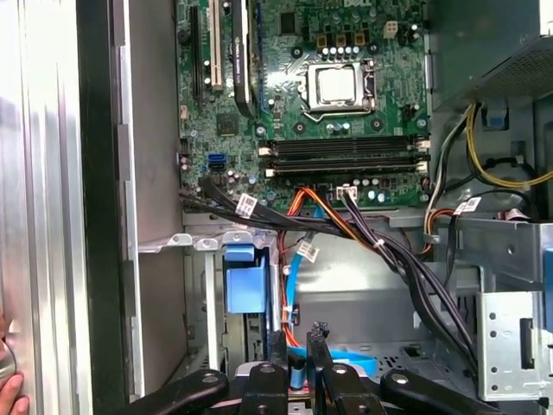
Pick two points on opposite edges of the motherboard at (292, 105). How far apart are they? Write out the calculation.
Physical size ~ 24.2 cm
Opposite edges: (180, 105), (426, 105)
Apparent size = 426 - 180 = 246 px
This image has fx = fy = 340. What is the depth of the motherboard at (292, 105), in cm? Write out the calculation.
Depth = focal length * physical size / apparent size = 340 * 24.2 / 246 = 33.4 cm
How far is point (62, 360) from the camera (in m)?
0.367
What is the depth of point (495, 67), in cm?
23.5
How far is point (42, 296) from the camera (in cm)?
36.6
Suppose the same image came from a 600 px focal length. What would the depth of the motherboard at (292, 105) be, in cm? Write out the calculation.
Depth = focal length * physical size / apparent size = 600 * 24.2 / 246 = 59.0 cm
